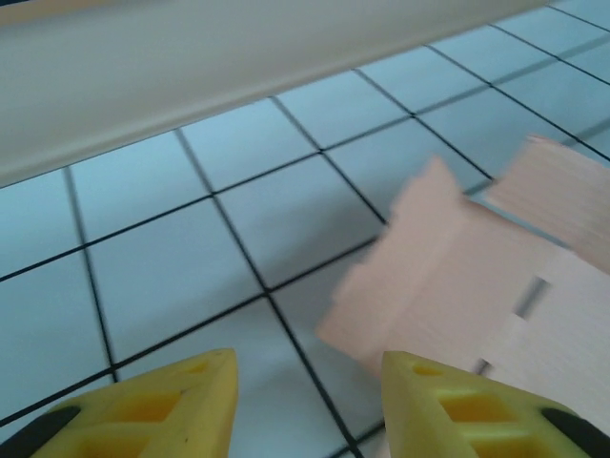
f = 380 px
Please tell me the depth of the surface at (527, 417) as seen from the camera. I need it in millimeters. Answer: 61 millimeters
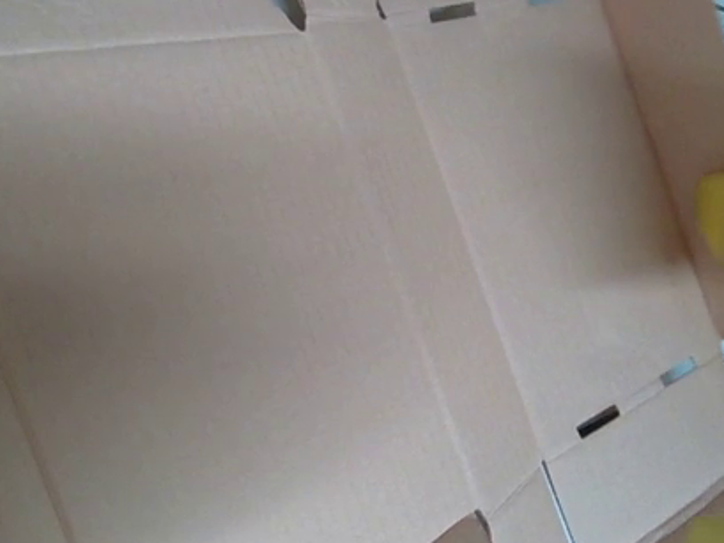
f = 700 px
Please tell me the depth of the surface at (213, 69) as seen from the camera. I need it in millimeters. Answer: 182 millimeters
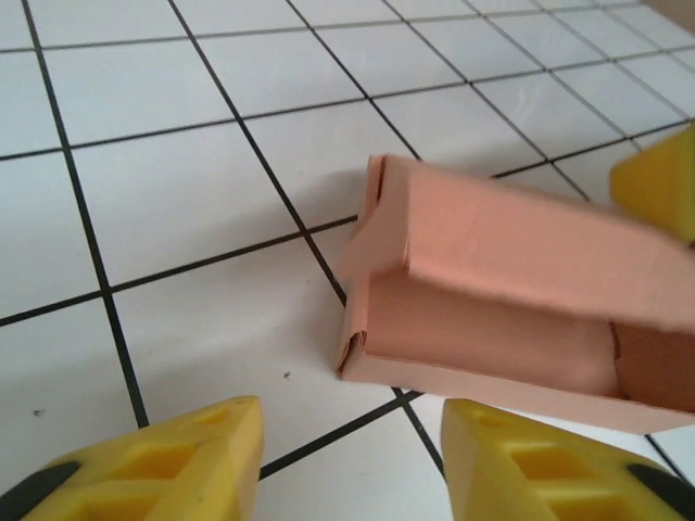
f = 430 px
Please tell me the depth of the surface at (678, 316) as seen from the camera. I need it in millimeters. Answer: 118 millimeters
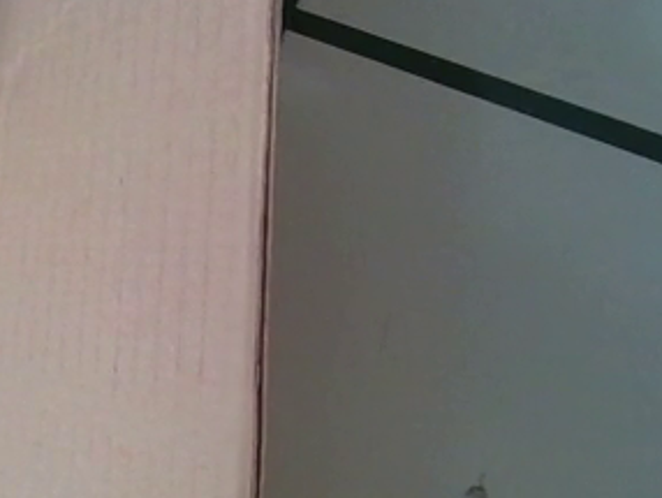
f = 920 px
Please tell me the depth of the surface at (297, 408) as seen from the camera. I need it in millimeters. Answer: 148 millimeters
